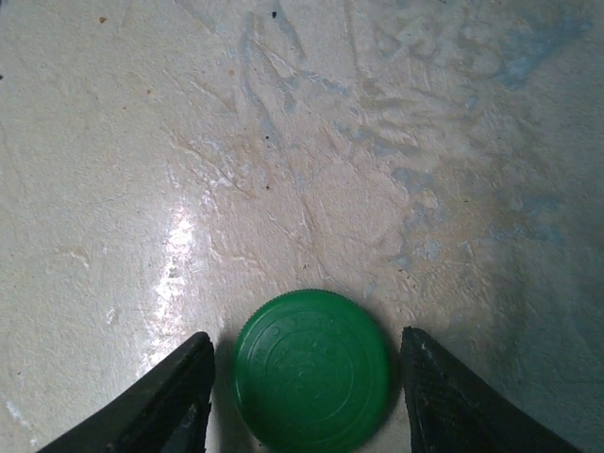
The spot at pixel (578, 147) is how far from the camera? Roughly is fine. 4 inches
Which would the camera see as farther away: the spot at pixel (315, 337) or the spot at pixel (61, 101)? The spot at pixel (61, 101)
Find the depth of the spot at pixel (285, 260). Roughly is fine. 4 inches
The spot at pixel (285, 260) and the spot at pixel (315, 337): distance? Roughly is fine. 1 inch
Range to the spot at pixel (500, 324)? Roughly is fine. 4 inches
